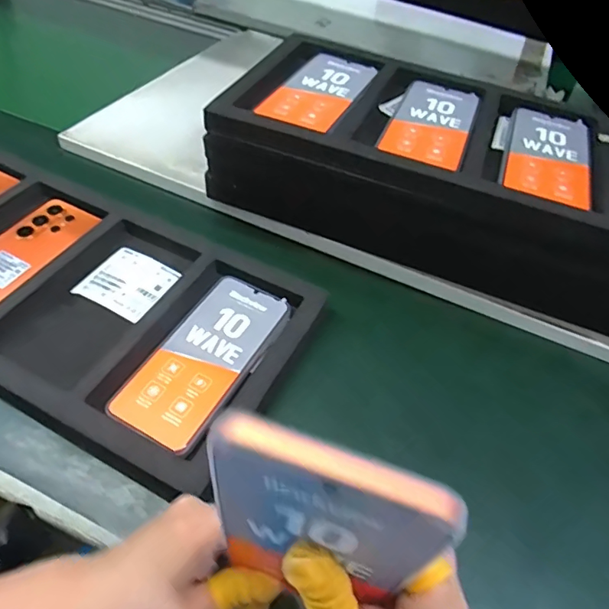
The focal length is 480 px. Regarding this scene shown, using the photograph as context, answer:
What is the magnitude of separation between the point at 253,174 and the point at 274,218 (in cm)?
6.4

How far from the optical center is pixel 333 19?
104.0cm

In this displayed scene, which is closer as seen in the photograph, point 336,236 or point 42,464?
point 42,464

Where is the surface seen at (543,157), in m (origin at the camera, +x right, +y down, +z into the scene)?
(0.226, -0.139, 0.456)

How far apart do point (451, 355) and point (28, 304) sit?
0.394 m

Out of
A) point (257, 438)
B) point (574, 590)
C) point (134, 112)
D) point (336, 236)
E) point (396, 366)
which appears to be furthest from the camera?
point (134, 112)

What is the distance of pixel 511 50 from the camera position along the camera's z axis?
96.5 centimetres

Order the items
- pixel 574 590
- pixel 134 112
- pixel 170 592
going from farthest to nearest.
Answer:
pixel 134 112 → pixel 574 590 → pixel 170 592

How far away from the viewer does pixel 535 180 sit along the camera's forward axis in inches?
16.88

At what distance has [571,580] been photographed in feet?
1.134

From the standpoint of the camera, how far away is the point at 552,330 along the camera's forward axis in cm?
47.3

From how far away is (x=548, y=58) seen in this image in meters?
0.931

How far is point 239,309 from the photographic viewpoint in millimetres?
450

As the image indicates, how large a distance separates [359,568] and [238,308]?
11.61 inches

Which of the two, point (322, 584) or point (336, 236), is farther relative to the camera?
point (336, 236)

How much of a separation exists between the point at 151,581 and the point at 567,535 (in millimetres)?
306

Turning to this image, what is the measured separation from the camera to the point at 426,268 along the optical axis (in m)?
0.502

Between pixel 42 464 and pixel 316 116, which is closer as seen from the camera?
pixel 42 464

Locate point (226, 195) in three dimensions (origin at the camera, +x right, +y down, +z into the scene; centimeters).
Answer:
(-8.7, -12.0, 53.3)

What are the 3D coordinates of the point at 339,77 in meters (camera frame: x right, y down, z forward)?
(0.038, -0.245, 0.521)

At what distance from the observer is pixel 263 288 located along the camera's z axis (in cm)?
46.8

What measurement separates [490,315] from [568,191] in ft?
0.442

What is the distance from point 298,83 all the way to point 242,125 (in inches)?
4.39
